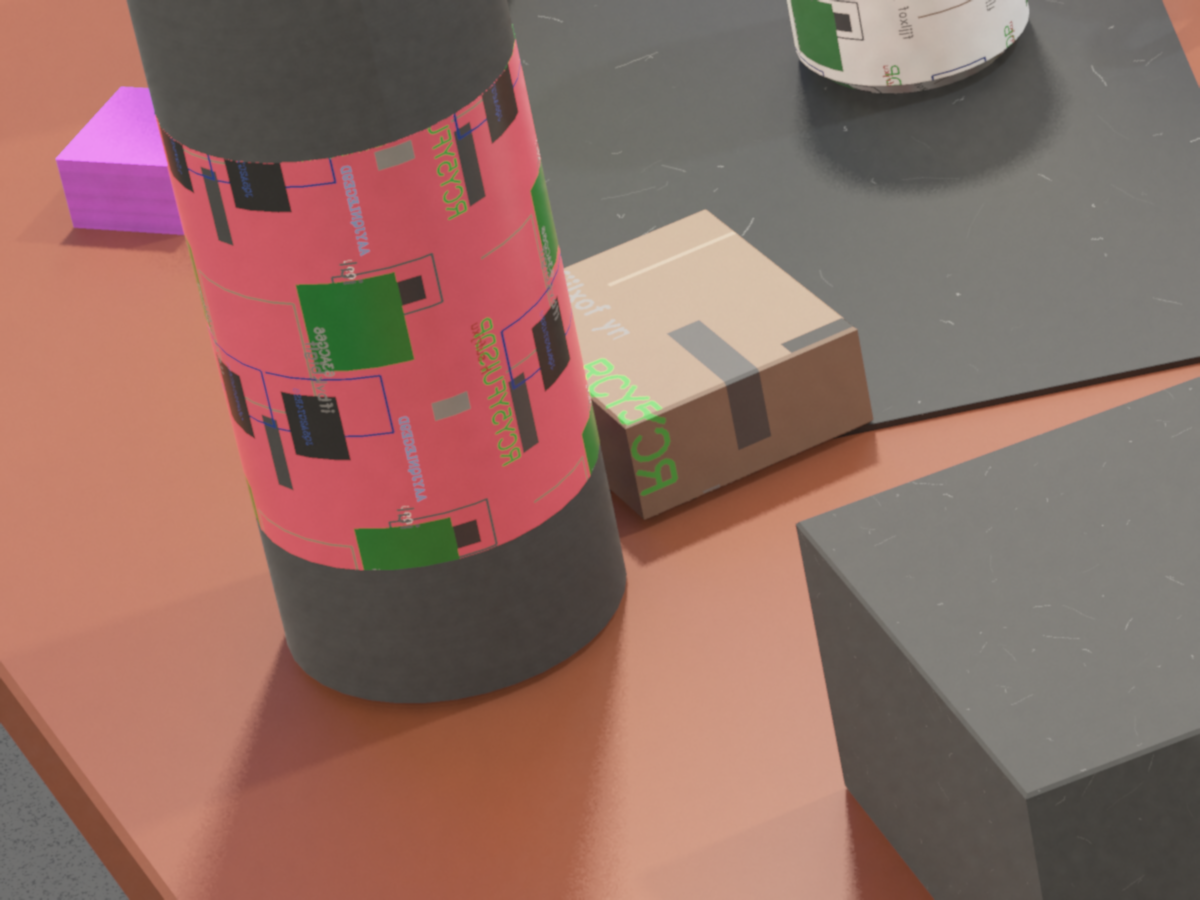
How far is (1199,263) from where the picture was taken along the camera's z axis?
1.48 m

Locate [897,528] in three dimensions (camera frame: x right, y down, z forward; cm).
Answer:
(6.8, 1.8, 126.0)

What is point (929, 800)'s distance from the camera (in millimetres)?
1241

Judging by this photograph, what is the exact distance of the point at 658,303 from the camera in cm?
145.3

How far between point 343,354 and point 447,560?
0.06 metres

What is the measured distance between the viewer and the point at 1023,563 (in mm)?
1239

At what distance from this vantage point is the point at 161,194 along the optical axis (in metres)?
1.59

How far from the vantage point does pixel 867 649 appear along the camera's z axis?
1248 mm

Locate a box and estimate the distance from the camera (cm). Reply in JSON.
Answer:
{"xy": [707, 362], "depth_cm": 142.3}

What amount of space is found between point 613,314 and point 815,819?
0.20 m

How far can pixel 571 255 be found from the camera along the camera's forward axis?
1542 mm

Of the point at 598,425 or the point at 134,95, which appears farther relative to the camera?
the point at 134,95

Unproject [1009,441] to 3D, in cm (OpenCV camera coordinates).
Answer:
(10.5, -0.2, 142.5)

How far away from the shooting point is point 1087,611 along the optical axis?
1.22m

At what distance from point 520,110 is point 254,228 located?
2.78 inches

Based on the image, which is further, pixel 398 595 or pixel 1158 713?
pixel 398 595

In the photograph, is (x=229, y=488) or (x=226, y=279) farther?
(x=229, y=488)

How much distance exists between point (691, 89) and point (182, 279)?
16.0 centimetres
